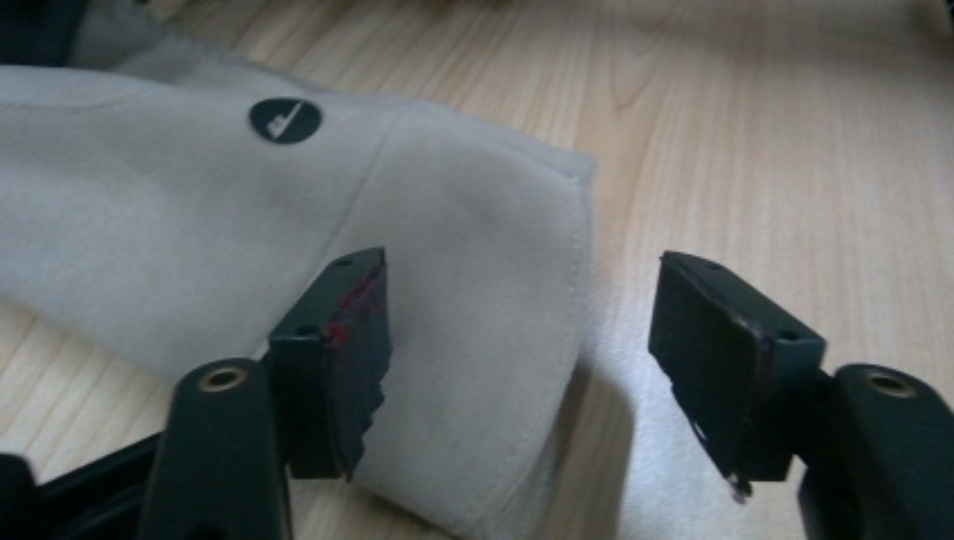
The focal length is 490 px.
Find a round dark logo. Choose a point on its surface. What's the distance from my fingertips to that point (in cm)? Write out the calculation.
Where the fingertips would meet: pixel (518, 302), depth ~ 11.4 cm
Round dark logo: pixel (286, 118), depth ~ 10.3 cm
Ahead = object depth - fingertip depth = 10.3 - 11.4 = -1.1 cm
Right of the fingertips ~ -5.0 cm
Down from the fingertips ~ -4.0 cm
Total distance = sqrt(ahead**2 + right**2 + down**2) = sqrt((-1.1)**2 + (-5.0)**2 + (-4.0)**2) = 6.5 cm
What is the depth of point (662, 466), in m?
0.105
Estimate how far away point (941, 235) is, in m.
0.146
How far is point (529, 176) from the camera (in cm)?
10.6
